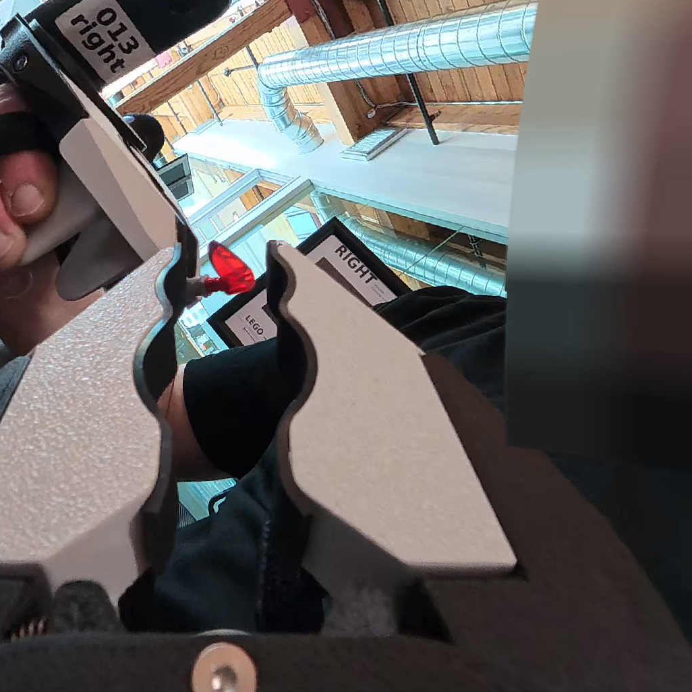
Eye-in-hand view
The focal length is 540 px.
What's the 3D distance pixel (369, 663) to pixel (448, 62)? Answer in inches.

118.0 in

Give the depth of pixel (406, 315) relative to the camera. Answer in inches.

17.3 in

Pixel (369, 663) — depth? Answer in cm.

5.4 cm

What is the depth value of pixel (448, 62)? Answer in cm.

266.3 cm

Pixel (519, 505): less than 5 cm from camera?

no

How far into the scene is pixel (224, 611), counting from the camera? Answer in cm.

24.1 cm

